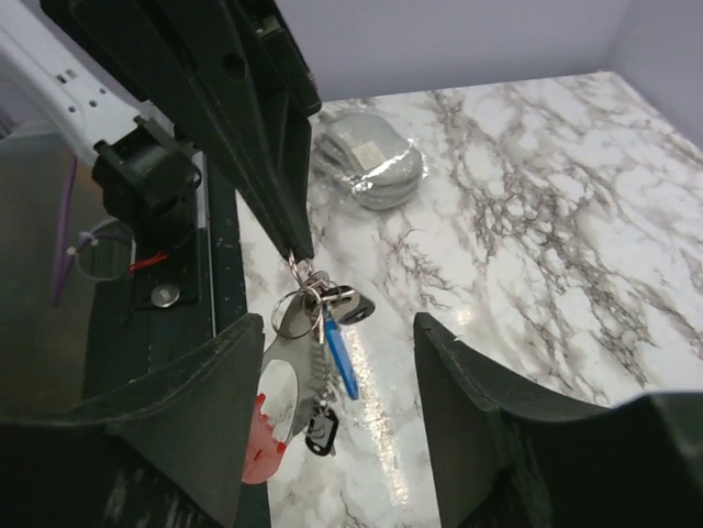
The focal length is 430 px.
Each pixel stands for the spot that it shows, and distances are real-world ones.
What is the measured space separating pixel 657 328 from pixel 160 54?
0.533 m

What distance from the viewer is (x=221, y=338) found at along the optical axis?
4.61 inches

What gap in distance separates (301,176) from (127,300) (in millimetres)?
354

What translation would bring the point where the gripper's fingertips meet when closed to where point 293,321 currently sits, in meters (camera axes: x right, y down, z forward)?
(-0.021, 0.005, 0.042)

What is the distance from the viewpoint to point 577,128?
687 millimetres

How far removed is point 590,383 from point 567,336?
2.12 inches

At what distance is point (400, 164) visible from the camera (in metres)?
0.536

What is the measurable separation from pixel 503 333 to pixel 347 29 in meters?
0.513

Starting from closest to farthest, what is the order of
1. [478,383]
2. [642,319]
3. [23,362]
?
[478,383], [23,362], [642,319]

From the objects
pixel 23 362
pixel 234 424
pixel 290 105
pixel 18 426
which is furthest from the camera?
pixel 23 362

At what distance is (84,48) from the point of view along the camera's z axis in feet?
0.537

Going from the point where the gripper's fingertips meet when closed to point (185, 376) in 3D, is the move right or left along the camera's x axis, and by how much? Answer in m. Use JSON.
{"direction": "left", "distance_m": 0.029}

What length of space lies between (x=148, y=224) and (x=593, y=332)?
19.56 inches

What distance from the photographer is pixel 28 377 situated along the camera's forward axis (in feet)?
1.364

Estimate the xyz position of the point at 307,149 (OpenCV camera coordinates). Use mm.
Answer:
(-24, -58, 214)

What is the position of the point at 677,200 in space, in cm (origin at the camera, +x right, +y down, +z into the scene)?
(44.9, -9.1, 59.2)

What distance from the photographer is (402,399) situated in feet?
1.363

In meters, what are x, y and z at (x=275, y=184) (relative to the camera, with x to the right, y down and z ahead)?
(-0.032, -0.034, 0.177)

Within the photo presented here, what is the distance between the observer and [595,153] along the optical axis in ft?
2.130

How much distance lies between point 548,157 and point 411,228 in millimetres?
263

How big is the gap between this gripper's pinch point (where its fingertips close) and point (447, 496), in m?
0.067

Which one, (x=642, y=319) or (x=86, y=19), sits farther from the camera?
(x=642, y=319)

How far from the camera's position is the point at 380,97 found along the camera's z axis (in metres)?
0.725

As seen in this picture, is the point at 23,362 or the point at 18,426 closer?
the point at 18,426

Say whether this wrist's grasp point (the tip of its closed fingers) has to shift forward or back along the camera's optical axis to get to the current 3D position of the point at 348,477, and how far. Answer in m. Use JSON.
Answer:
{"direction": "forward", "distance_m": 0.224}

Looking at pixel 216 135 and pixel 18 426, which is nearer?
pixel 18 426

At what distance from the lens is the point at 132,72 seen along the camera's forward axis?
15.7 cm
